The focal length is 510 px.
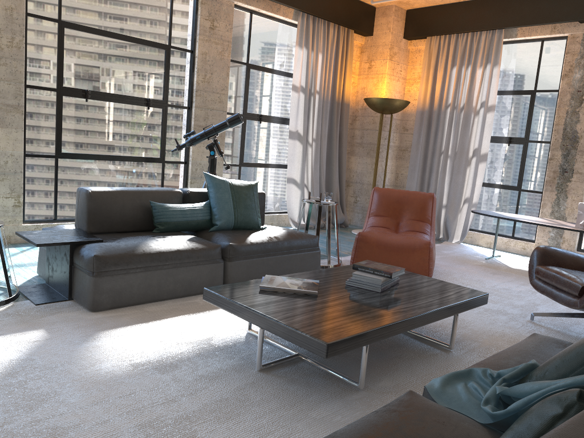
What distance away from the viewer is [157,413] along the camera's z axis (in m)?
2.02

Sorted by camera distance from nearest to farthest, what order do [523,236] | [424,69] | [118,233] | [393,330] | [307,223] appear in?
1. [393,330]
2. [118,233]
3. [307,223]
4. [523,236]
5. [424,69]

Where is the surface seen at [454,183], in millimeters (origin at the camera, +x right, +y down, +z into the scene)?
(2176, -476, 6759)

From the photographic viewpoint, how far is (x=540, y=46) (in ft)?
20.6

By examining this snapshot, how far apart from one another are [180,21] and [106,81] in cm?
110

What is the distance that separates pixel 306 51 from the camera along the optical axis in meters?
6.63

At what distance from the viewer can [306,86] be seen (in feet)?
21.9

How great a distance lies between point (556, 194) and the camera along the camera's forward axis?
20.1 feet

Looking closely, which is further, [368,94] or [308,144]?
[368,94]

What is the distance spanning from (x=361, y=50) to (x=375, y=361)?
5881 millimetres

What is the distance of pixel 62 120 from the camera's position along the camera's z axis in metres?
4.85

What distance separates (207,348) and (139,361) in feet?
1.21

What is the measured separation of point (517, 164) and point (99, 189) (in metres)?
5.22

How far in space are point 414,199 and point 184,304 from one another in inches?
111

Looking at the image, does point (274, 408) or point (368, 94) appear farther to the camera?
point (368, 94)

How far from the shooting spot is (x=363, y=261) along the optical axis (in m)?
3.17

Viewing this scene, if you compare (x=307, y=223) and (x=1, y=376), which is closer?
(x=1, y=376)

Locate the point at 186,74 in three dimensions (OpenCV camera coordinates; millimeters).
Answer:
(-1190, -1620, 5690)

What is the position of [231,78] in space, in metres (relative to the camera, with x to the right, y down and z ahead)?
(-0.73, -1.70, 6.13)

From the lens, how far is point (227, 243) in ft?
12.3

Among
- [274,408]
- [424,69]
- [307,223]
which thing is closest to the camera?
[274,408]

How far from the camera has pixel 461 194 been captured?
22.0ft

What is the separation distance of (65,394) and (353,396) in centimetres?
124
